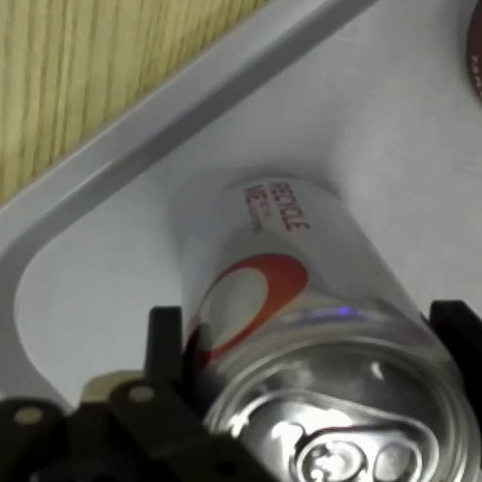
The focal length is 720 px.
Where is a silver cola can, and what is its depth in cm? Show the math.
Position in the image: (329, 379)
Opposite edges: (196, 375), (425, 322)
Span in pixels = √((425 - 196)² + (375 - 322)²) = 235 px
True span ≈ 4.5 cm
Depth = focal length × true span / span in pixels = 720 × 4.5 / 235 = 13.8 cm
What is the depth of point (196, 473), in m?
0.096
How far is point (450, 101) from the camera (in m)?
0.226
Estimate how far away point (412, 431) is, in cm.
13.2
